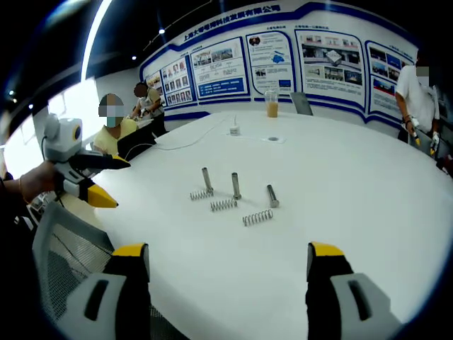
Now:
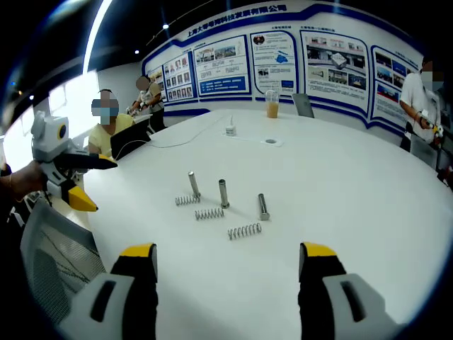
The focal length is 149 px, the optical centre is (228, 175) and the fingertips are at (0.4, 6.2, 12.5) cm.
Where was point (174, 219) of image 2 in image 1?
[189, 212]
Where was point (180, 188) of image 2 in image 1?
[193, 184]
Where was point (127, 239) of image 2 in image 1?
[144, 233]
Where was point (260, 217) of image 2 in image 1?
[271, 205]
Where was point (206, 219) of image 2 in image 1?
[220, 209]
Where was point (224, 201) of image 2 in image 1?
[236, 193]
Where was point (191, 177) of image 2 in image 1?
[204, 171]
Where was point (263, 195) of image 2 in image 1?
[271, 186]
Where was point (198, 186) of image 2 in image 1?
[210, 181]
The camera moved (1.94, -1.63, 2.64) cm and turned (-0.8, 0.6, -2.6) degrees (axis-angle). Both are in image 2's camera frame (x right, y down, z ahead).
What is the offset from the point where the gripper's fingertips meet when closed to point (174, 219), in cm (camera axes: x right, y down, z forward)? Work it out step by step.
In image 1: (189, 212)
Lens distortion: too large to triangulate
Estimated depth ≈ 25.9 cm
Right of the camera ≈ -10.2 cm
Down from the camera ≈ 8.3 cm
From the fingertips = (right, down, depth) - fingertips = (-10.2, 8.3, 25.9) - (0.4, 6.2, 12.5) = (-10.6, 2.1, 13.4) cm
Between the fingers? no
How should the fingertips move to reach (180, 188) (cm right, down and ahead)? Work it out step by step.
In image 1: (193, 184)
Lens distortion: too large to triangulate
Estimated depth ≈ 33.7 cm
Right of the camera ≈ -11.5 cm
Down from the camera ≈ 3.2 cm
From the fingertips = (right, down, depth) - fingertips = (-11.5, 3.2, 33.7) - (0.4, 6.2, 12.5) = (-11.9, -3.0, 21.2) cm
Between the fingers? no
